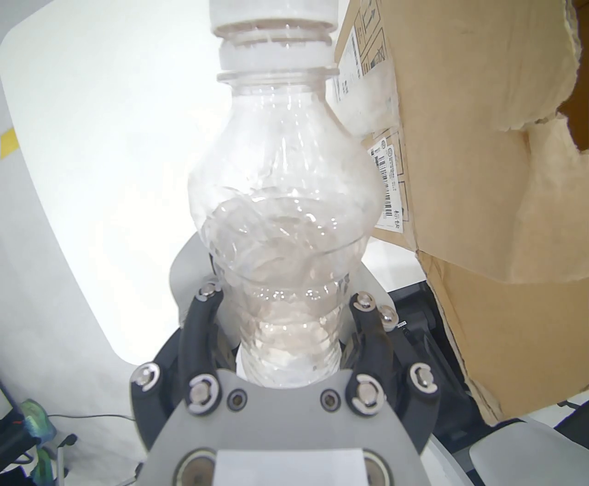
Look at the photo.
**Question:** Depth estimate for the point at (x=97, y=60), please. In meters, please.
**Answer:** 0.28 meters

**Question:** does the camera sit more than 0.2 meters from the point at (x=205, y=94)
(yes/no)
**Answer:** Yes

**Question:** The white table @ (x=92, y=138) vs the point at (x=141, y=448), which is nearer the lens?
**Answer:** The white table @ (x=92, y=138)

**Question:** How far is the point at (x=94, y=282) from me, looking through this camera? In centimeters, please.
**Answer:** 34 centimeters

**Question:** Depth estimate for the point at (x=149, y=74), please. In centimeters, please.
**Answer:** 29 centimeters

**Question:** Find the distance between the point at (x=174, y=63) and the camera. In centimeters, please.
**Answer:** 29 centimeters

